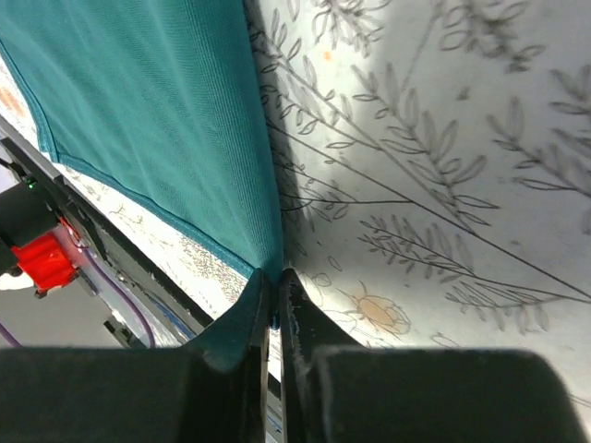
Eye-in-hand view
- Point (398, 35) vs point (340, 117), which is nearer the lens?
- Going with point (398, 35).
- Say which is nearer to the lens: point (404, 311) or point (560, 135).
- Point (560, 135) is closest.
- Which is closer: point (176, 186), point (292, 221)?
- Point (292, 221) is closest.
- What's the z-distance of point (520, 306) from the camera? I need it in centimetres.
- Looks like 9.0 cm.
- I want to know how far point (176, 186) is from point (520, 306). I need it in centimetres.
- Close to 14.0 cm.
